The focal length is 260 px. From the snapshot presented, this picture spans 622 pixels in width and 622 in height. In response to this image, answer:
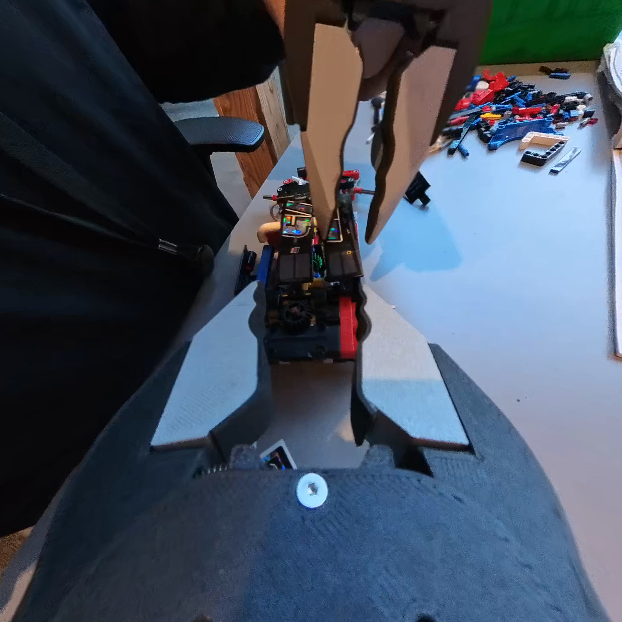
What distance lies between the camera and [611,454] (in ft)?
0.474

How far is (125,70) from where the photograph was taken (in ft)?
0.685

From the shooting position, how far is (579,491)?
139 millimetres

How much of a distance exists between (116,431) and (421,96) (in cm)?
18.8

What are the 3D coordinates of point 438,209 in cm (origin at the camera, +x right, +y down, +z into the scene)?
(13.4, -10.6, 27.4)

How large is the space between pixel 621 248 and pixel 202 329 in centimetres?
31.3

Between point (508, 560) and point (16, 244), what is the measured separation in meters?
0.225

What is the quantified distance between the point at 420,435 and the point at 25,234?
0.211 m

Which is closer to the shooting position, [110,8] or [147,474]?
[147,474]

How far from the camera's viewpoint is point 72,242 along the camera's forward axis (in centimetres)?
16.2

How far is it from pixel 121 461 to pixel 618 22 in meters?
0.658

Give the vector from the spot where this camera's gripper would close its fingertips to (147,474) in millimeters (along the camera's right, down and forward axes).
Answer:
(-35, 49, -97)

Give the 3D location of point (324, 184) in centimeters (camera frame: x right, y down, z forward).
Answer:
(0.8, -7.4, 15.3)

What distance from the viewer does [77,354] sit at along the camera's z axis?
16.8 cm

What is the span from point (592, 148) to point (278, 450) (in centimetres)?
43.2

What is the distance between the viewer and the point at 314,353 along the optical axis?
163mm

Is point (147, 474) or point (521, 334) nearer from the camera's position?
point (147, 474)

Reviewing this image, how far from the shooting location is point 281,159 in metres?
0.391

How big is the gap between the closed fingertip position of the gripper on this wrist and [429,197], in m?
0.218

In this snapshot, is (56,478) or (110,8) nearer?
(56,478)

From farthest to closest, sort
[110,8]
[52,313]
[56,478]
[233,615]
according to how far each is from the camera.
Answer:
1. [110,8]
2. [56,478]
3. [52,313]
4. [233,615]

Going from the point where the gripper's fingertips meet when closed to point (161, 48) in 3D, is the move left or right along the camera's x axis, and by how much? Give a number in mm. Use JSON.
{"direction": "left", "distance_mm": 141}

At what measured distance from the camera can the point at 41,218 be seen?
0.148 metres

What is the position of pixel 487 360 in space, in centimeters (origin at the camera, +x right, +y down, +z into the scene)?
(12.4, 3.5, 18.4)

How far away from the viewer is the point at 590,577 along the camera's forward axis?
0.123 m

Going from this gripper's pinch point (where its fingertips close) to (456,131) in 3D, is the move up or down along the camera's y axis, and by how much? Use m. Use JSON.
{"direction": "up", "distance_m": 0.211}

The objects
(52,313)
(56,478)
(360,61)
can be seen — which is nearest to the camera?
(360,61)
